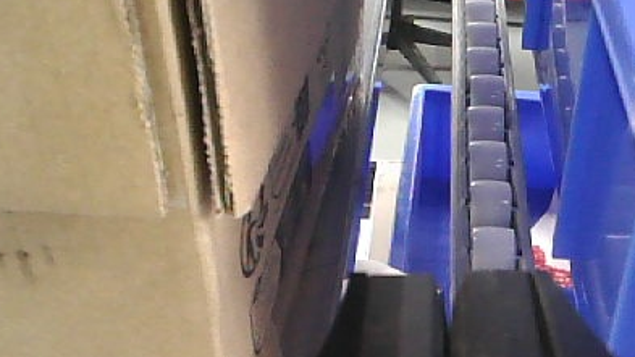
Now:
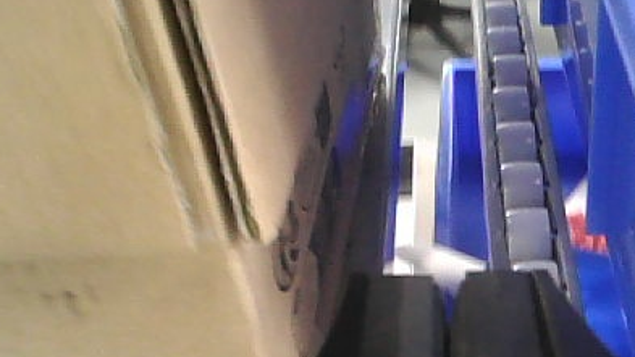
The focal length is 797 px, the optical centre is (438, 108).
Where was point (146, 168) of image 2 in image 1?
[126, 123]
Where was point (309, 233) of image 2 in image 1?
[276, 223]
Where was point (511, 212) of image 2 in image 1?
[477, 229]
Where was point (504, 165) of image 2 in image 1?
[474, 182]
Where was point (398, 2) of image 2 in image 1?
[381, 10]
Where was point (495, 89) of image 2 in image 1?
[470, 107]
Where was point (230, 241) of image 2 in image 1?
[201, 211]
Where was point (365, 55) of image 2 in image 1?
[347, 56]
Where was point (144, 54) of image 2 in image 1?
[141, 1]
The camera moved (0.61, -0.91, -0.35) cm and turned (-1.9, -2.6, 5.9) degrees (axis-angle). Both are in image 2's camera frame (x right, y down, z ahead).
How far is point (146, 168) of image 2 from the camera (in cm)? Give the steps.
In image 1: (126, 123)
Lens distortion: small
Without the rotation = (126, 123) rotated by (1.9, 2.6, -5.9) degrees = (169, 126)
Shift in y = 126 - 168 = -42 px
Pixels from centre = 126 - 108 = 18 px
Depth = (focal length * move down - pixels from centre * move ahead) / shift = (797 * (-0.91) - 18 * (-0.35)) / (-42) = (-725.27 - (-6.3)) / (-42) = -718.97 / (-42) = 17.1 cm
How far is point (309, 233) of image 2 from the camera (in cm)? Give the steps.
In image 1: (276, 223)
Lens distortion: small
Without the rotation = (276, 223) rotated by (1.9, 2.6, -5.9) degrees = (325, 209)
Shift in y = 209 - 233 = -24 px
Pixels from centre = 209 - 108 = 101 px
Depth = (focal length * move down - pixels from centre * move ahead) / shift = (797 * (-0.91) - 101 * (-0.35)) / (-24) = (-725.27 - (-35.35)) / (-24) = -689.92 / (-24) = 28.7 cm
